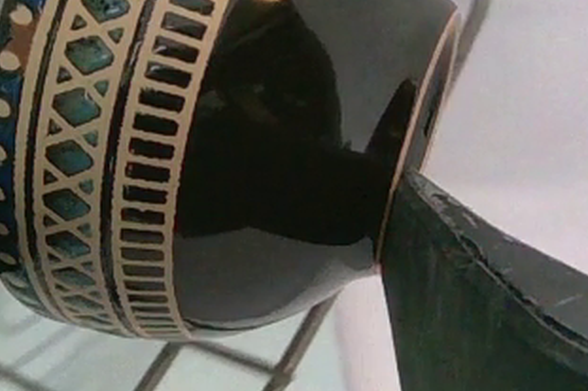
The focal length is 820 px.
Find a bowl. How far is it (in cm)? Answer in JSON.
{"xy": [227, 29], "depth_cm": 11.3}
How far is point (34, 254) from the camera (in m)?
0.124
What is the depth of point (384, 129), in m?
0.127
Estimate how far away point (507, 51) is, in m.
0.291
